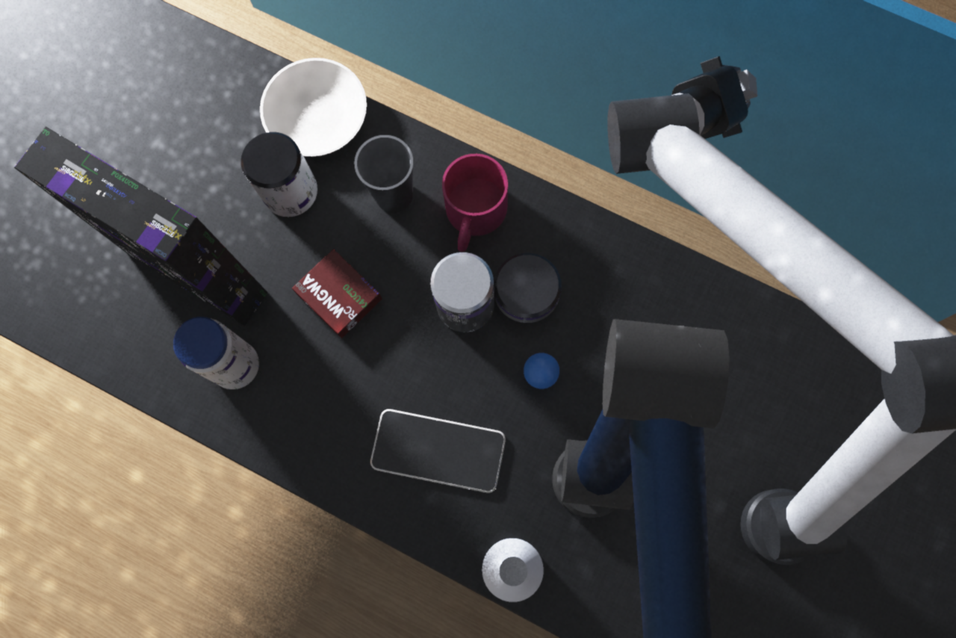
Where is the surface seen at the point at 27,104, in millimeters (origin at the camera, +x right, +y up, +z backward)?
(-620, 296, -1252)

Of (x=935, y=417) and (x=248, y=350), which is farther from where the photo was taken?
(x=248, y=350)

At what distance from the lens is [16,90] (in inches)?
49.50

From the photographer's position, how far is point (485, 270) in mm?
1066

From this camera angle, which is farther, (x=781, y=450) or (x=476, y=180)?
(x=476, y=180)

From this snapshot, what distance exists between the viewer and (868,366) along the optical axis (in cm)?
114.0

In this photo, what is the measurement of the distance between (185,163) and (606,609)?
79.2cm

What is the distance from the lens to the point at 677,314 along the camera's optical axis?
116.1cm

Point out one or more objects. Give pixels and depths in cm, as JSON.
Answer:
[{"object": "box", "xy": [337, 293], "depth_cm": 114.9}, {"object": "bottle", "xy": [512, 570], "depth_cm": 96.0}]

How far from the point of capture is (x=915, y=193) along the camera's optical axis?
1394 mm

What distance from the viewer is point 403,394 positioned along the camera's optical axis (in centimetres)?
114.6

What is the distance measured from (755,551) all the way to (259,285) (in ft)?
2.24

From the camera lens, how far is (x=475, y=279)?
1064mm

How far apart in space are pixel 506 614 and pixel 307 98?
987mm

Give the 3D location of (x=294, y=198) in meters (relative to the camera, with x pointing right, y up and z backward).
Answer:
(-0.232, 0.152, -1.150)

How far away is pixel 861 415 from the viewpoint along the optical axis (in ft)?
3.69

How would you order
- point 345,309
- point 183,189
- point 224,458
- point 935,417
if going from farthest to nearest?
point 224,458
point 183,189
point 345,309
point 935,417

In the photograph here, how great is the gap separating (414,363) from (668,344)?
58.3 cm
